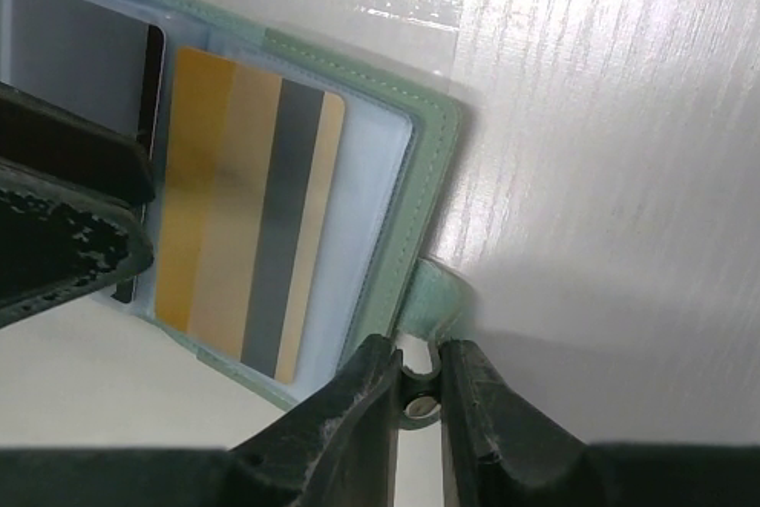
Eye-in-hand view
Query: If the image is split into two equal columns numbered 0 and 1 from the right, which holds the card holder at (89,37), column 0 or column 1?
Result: column 1
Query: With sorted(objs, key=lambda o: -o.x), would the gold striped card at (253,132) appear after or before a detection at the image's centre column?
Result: after
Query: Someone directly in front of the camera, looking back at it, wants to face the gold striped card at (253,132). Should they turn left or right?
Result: right
